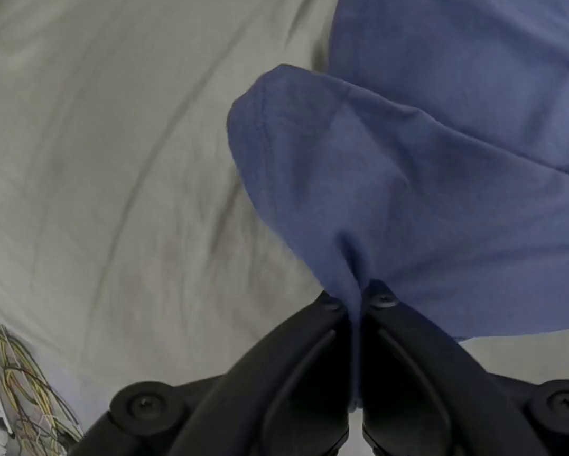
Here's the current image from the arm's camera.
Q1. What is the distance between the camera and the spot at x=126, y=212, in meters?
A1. approx. 0.169 m

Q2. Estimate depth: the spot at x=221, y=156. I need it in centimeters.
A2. approx. 16.5 cm

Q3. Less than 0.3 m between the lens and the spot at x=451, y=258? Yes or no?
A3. yes

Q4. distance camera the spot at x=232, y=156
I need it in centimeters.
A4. approx. 16.4 cm

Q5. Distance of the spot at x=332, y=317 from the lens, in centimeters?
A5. approx. 8.7 cm

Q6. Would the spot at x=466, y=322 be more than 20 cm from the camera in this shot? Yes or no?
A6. no

